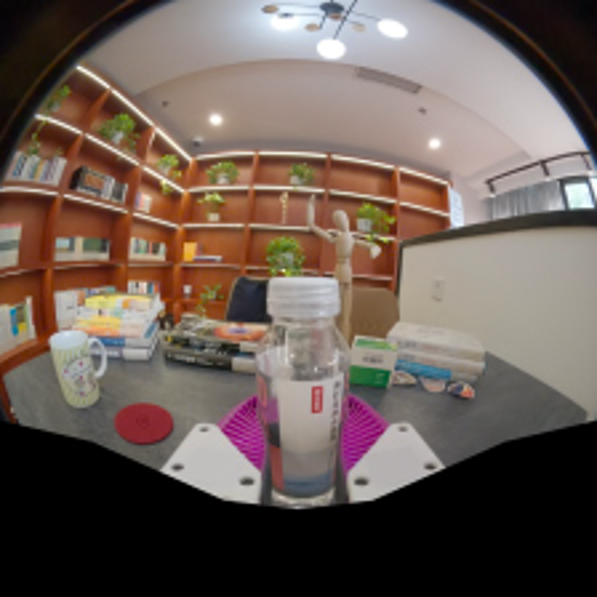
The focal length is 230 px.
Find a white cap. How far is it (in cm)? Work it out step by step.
Pixel: (286, 297)
Edge pixels: (267, 297), (337, 297)
Apparent size = 337 - 267 = 70 px
True size: about 3.2 cm
Distance from the camera = focal length * true size / apparent size = 230 * 3.2 / 70 = 10.5 cm
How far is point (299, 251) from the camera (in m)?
2.300
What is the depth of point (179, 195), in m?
2.325
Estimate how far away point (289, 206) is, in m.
2.382
